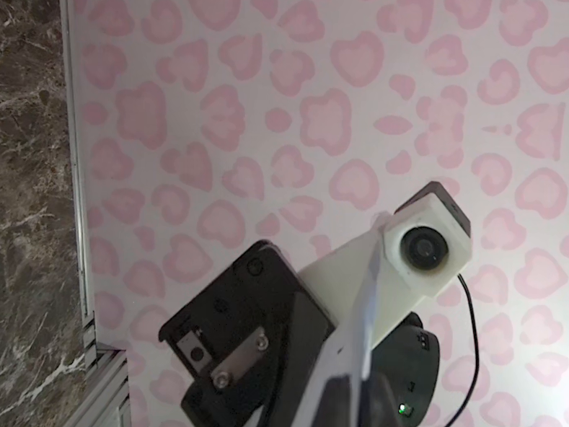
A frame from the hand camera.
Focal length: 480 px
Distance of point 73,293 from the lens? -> 27.2 in.
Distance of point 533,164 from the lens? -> 24.3 in.
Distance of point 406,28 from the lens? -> 23.2 in.
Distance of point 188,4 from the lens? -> 25.3 in.
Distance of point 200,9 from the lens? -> 25.2 in.
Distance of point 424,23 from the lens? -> 23.0 in.
